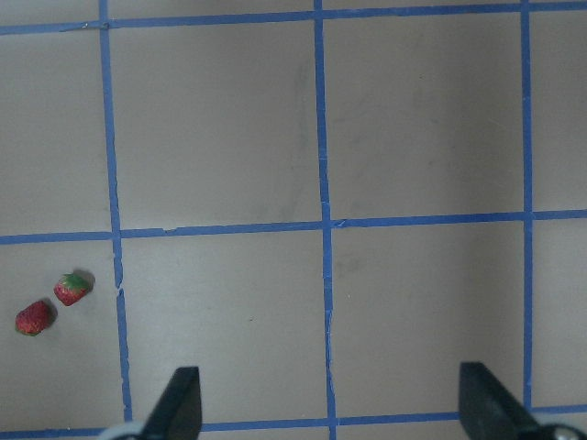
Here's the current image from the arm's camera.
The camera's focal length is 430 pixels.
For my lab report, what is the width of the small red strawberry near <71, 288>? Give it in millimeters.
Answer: 30 mm.
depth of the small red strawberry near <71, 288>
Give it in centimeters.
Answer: 47.0 cm.
